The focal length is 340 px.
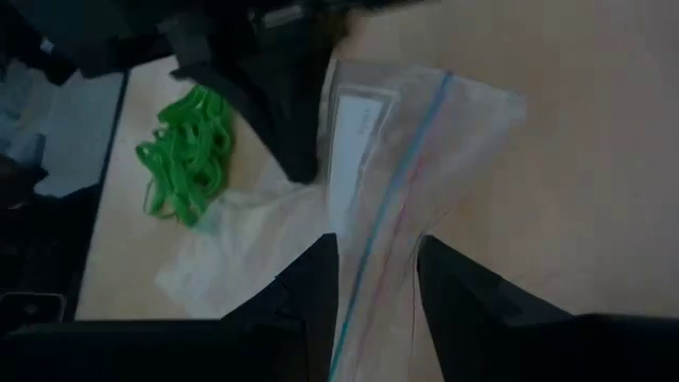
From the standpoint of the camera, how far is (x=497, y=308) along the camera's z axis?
6.1 cm

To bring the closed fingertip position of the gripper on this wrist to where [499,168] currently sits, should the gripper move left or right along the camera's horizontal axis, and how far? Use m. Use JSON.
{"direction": "right", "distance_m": 0.051}

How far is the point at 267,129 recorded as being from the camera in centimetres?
17.4

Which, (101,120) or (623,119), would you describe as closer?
(623,119)

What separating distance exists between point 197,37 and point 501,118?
5.18 inches

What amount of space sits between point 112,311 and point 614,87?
33.6 centimetres

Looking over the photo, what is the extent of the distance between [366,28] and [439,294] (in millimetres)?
171

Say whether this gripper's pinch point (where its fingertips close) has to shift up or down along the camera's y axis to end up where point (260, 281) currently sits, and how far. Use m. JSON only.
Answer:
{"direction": "down", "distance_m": 0.030}

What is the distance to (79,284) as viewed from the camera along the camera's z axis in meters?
0.31

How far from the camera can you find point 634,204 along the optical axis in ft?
0.35

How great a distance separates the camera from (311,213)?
182 mm

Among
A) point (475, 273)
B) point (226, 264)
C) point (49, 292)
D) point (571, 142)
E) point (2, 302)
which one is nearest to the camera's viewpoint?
point (475, 273)

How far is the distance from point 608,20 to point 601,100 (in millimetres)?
33

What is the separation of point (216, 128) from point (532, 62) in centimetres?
19.3

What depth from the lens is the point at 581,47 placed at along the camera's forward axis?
13.1cm

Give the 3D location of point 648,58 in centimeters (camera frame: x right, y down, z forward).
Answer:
(10.5, -4.6, 11.7)

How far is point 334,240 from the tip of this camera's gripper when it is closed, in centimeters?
1.6

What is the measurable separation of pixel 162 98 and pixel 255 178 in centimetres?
18.8

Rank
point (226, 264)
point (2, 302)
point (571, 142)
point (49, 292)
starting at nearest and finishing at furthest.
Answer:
point (571, 142) < point (226, 264) < point (2, 302) < point (49, 292)

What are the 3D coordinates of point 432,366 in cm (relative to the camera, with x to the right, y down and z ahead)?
(3.3, 6.4, 12.5)

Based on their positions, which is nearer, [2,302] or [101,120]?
[2,302]

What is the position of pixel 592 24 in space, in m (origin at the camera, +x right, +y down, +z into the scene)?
(0.096, -0.065, 0.131)

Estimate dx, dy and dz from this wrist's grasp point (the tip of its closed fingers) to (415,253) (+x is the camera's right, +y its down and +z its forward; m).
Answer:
(0.021, 0.007, 0.038)

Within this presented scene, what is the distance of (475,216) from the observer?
0.13 m

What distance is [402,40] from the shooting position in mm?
183

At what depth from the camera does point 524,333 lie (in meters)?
0.05

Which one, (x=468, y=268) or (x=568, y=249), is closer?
(x=468, y=268)
